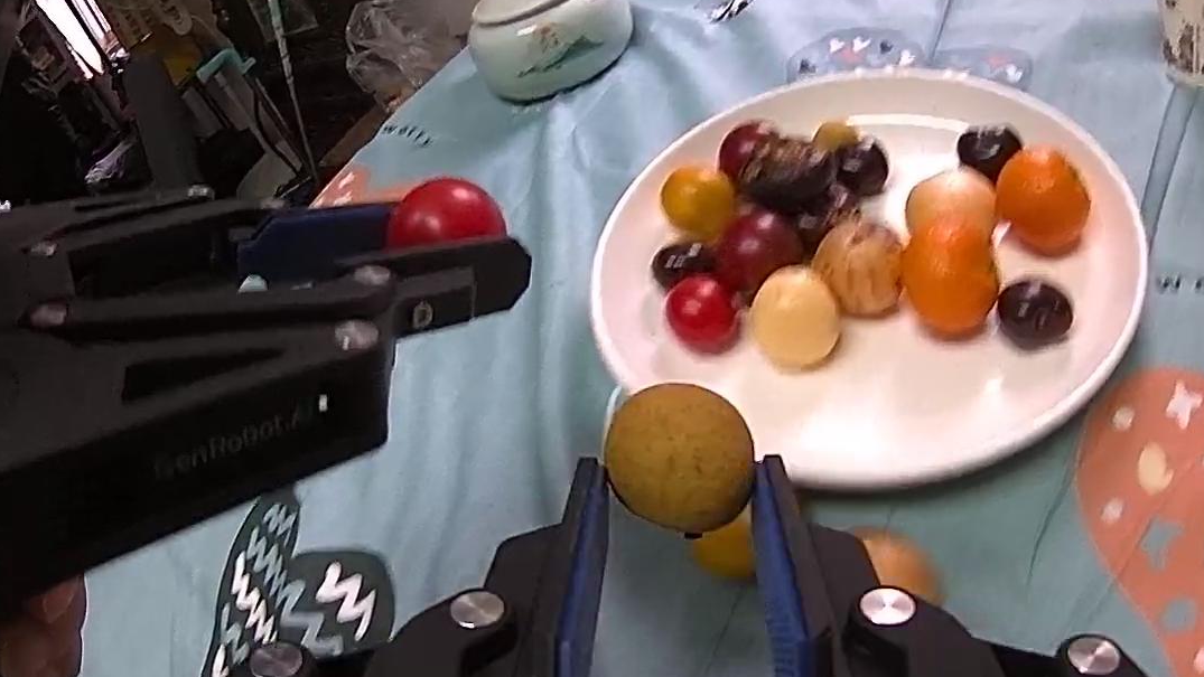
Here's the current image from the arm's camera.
Comparing the yellow-brown round fruit near (678, 444) and the white plate near (902, 410), the physically smaller object is the yellow-brown round fruit.
Centring the white plate near (902, 410) horizontally in the photo means moving it to the left.
If the yellow-brown round fruit near (678, 444) were picked up and set down at the white plate near (902, 410), it would have traveled across the image to the right.
For the pale ceramic jar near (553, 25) to get to the white plate near (902, 410), it must be dragged across the image to the right.
Along the image's vertical axis, the pale ceramic jar is displaced from the yellow-brown round fruit near (678, 444) in this direction: up.
